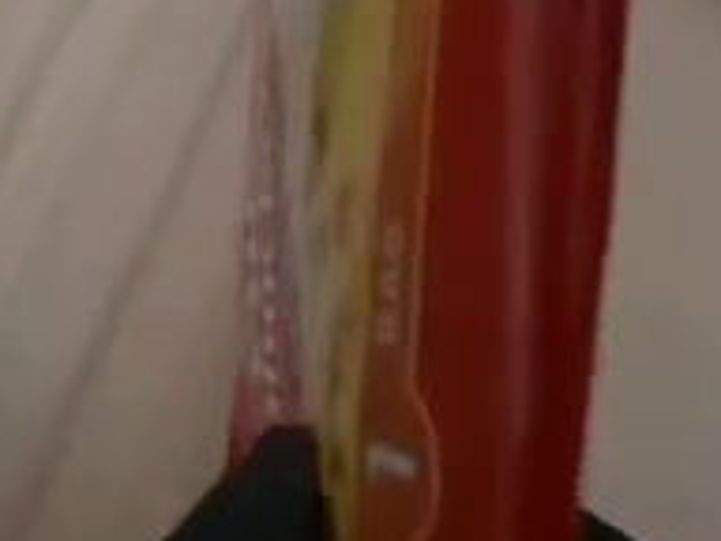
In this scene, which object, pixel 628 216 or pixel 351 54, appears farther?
pixel 628 216

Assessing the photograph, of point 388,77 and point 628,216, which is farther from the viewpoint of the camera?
point 628,216

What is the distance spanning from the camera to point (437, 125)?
0.073m

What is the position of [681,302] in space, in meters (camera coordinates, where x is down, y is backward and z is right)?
(0.006, -0.221, 0.056)

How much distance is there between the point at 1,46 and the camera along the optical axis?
0.269 m

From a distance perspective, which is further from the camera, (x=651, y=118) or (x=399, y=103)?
(x=651, y=118)

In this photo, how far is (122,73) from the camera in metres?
0.262

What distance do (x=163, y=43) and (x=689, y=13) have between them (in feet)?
0.367

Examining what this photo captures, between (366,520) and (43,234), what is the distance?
0.174 meters

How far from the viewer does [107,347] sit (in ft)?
0.733

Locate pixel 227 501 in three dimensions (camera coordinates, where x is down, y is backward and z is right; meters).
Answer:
(0.017, -0.088, -0.010)

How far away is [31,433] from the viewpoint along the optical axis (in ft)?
0.702

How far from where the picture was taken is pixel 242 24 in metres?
0.268

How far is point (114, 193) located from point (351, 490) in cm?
17.2

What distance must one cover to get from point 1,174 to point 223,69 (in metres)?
0.052

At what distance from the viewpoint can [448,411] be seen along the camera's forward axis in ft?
0.239

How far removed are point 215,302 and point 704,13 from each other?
12.0 cm

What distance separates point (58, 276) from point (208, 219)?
3.1cm

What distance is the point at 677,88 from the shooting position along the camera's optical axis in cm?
24.8

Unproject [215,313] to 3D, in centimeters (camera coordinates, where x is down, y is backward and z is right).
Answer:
(0.8, -22.6, -2.7)

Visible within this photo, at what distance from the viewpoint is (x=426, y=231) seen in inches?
2.92
